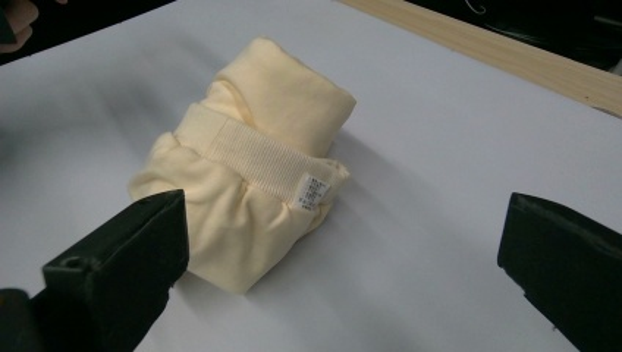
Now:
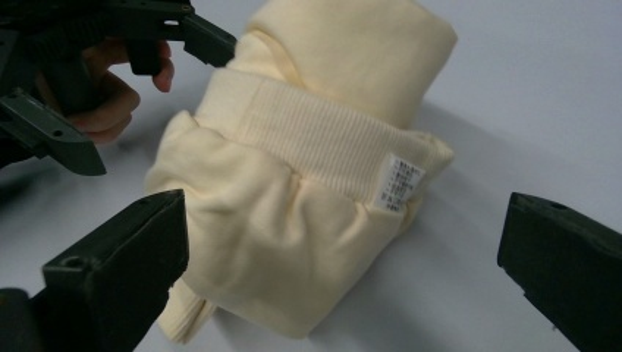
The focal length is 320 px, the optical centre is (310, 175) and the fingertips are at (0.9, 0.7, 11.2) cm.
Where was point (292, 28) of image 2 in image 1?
[249, 87]
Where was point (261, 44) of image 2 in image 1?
[227, 92]
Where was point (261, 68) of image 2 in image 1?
[226, 108]
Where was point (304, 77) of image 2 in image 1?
[255, 119]
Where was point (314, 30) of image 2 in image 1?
[263, 90]
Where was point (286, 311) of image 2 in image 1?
[232, 272]
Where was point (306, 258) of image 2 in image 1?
[248, 236]
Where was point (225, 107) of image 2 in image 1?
[199, 134]
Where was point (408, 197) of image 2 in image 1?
[318, 201]
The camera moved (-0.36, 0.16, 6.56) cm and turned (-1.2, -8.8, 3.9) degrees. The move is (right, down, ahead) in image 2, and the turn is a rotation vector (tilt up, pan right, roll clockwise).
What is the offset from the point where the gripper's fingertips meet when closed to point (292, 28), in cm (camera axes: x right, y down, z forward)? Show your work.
Match in image 1: (249, 87)
Lens distortion: small
Without the rotation = (249, 87) rotated by (1.2, 8.8, -3.9) degrees = (293, 84)
Shift in y = 84 - 28 = 56 px
Pixels from centre = 84 - 175 = -91 px
Depth = (focal length * move down - pixels from centre * move ahead) / shift = (320 * 0.16 - (-91) * 6.56) / 56 = (51.2 - (-596.96)) / 56 = 648.16 / 56 = 11.6 cm
Right of the camera = (x - centre x) * depth / focal length = (292 - 310) * 11.6 / 320 = -0.7 cm
Down from the camera = (y - centre y) * depth / focal length = (28 - 175) * 11.6 / 320 = -5.3 cm
From the fingertips = (right, down, depth) - fingertips = (-0.7, -5.3, 11.6) - (0.9, 0.7, 11.2) = (-1.6, -6.0, 0.4) cm
Is that point where the fingertips would close? no
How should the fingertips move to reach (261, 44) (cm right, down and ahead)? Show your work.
Match in image 1: (227, 92)
Lens distortion: small
Without the rotation = (227, 92) rotated by (1.2, 8.8, -3.9) degrees = (272, 91)
Shift in y = 91 - 44 = 47 px
Pixels from centre = 91 - 175 = -84 px
Depth = (focal length * move down - pixels from centre * move ahead) / shift = (320 * 0.16 - (-84) * 6.56) / 47 = (51.2 - (-551.04)) / 47 = 602.24 / 47 = 12.8 cm
Right of the camera = (x - centre x) * depth / focal length = (261 - 310) * 12.8 / 320 = -2.0 cm
Down from the camera = (y - centre y) * depth / focal length = (44 - 175) * 12.8 / 320 = -5.2 cm
From the fingertips = (right, down, depth) - fingertips = (-2.0, -5.2, 12.8) - (0.9, 0.7, 11.2) = (-2.9, -5.9, 1.6) cm
Is that point where the fingertips would close? no
